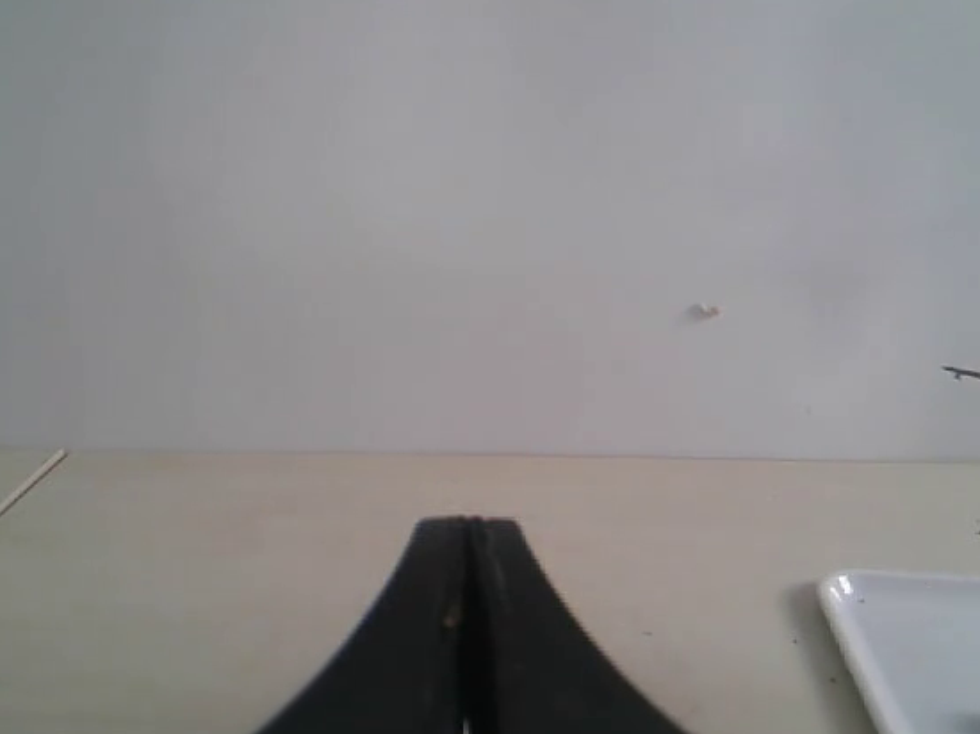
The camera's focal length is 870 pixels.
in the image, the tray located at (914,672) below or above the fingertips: below
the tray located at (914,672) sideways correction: right by 23.3 centimeters
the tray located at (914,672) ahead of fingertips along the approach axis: 27.3 centimeters
